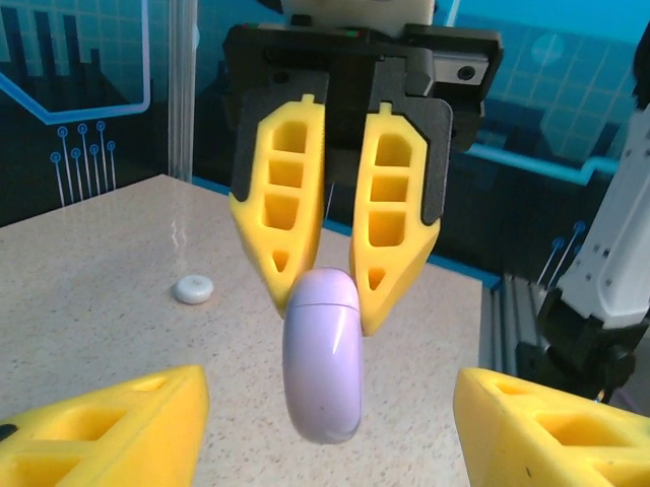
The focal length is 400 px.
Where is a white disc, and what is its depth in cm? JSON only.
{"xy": [191, 288], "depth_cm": 50.8}
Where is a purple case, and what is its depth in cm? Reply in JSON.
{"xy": [324, 360], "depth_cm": 9.4}
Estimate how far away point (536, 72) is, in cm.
59.6
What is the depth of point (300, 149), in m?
0.13
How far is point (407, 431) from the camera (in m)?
0.40
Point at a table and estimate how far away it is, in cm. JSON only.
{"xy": [91, 315], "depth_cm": 46.2}
